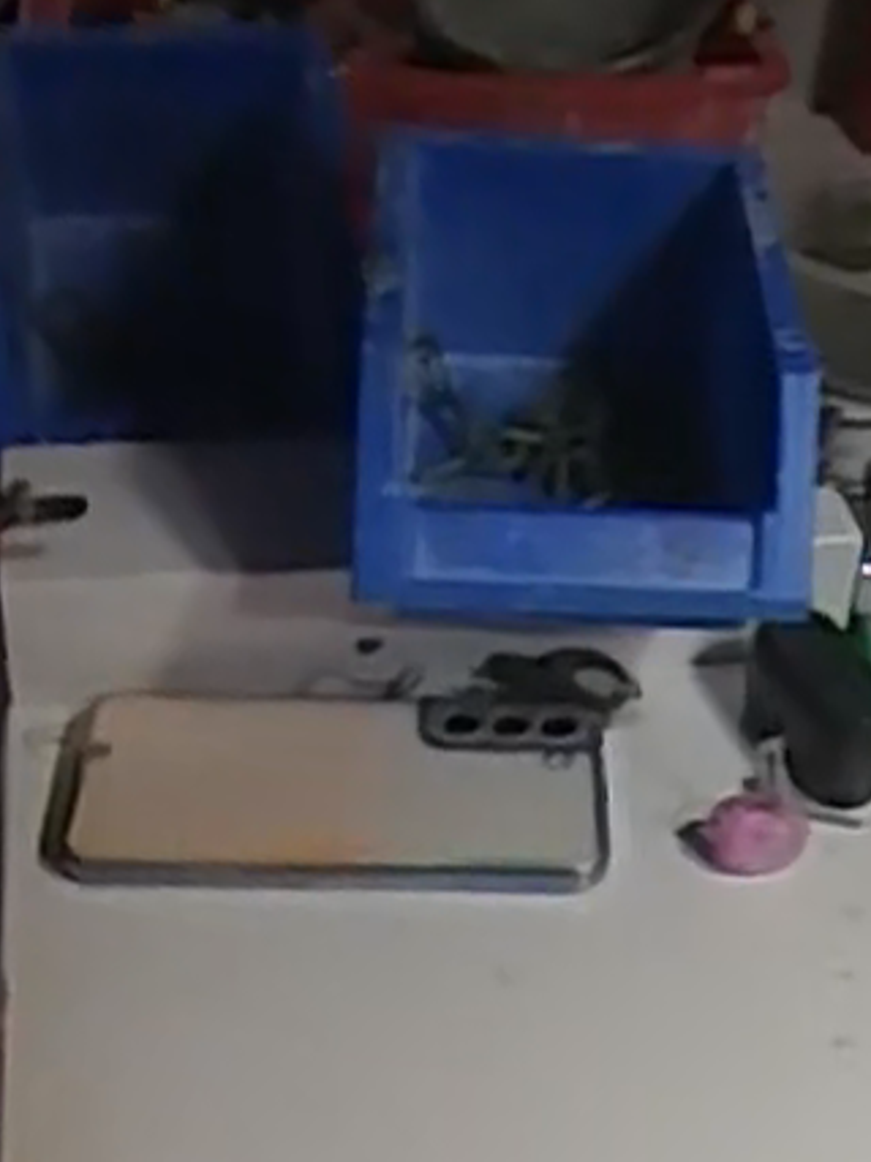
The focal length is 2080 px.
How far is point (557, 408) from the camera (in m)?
0.575
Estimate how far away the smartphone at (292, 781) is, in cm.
58.0
